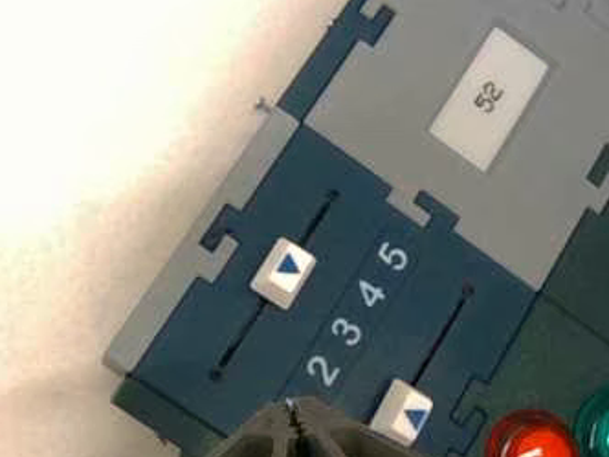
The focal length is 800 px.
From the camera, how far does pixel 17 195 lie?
1.066ft

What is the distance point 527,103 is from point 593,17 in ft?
0.146

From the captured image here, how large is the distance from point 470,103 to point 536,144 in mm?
28

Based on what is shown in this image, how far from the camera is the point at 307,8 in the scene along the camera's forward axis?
0.375 metres

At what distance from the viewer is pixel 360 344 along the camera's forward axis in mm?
259

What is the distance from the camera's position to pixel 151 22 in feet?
1.160

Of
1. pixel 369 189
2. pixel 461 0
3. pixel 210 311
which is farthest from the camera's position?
pixel 461 0

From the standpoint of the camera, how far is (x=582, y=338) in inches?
11.02

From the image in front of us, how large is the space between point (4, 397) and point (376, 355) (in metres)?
0.155

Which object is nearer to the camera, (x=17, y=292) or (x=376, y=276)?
(x=376, y=276)

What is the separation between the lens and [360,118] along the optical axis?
276 millimetres

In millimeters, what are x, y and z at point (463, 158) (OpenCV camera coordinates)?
(54, -23, 283)

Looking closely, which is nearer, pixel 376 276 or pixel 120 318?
pixel 376 276

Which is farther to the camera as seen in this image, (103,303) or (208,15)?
(208,15)

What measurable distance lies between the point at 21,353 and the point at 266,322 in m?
0.122

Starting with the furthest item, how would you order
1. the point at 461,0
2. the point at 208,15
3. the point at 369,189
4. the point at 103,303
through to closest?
the point at 208,15 > the point at 103,303 > the point at 461,0 > the point at 369,189

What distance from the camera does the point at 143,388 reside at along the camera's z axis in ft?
0.787

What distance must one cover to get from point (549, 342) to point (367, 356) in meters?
0.065

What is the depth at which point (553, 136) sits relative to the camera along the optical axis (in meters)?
0.293

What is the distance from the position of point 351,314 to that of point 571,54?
0.422 ft

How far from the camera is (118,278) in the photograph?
0.330 m

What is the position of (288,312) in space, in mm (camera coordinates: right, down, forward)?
(-5, 27, 255)

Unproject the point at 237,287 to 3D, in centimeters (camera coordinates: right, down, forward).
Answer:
(-2.2, 1.9, 25.3)
